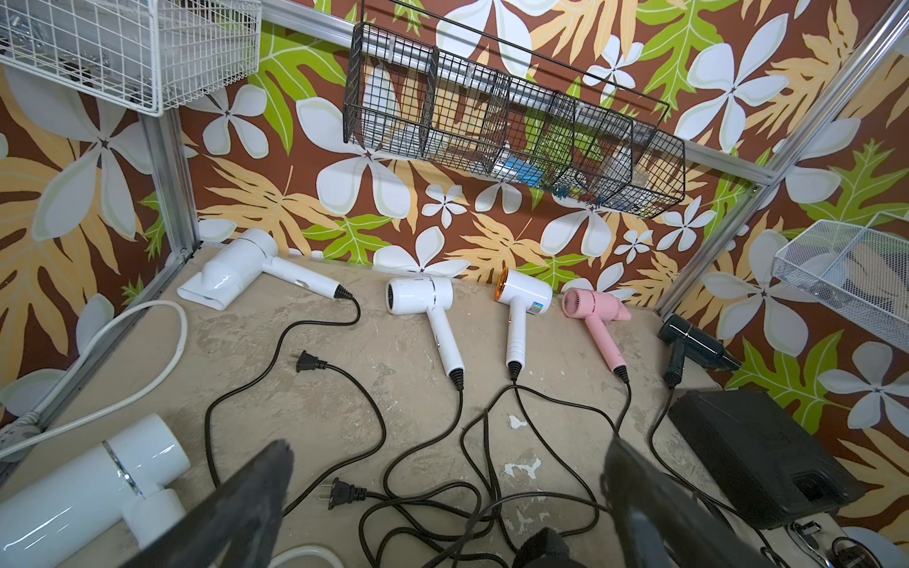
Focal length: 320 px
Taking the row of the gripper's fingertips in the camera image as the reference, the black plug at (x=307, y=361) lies above it.
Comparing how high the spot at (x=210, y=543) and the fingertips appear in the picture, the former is lower.
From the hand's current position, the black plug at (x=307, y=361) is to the left.
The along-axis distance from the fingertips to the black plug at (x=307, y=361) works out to 30.2 centimetres.
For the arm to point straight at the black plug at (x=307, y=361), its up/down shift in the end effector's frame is 22.2 centimetres down.
